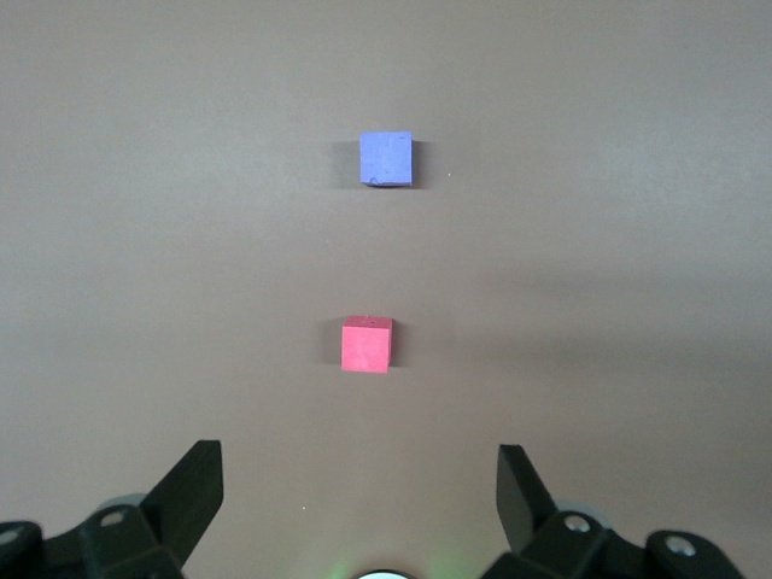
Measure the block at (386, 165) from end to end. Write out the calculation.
Real span: about 6.3 cm
Edges: (386, 132), (386, 186)
Span in pixels = 186 - 132 = 54 px
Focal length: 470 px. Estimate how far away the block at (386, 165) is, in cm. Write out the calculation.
Depth = focal length * real span / span in pixels = 470 * 6.3 / 54 = 54.8 cm
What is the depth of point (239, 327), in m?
0.661
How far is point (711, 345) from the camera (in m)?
0.627
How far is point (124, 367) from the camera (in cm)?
68.2
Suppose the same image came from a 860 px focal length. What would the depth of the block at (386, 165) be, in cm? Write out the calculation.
Depth = focal length * real span / span in pixels = 860 * 6.3 / 54 = 100.3 cm
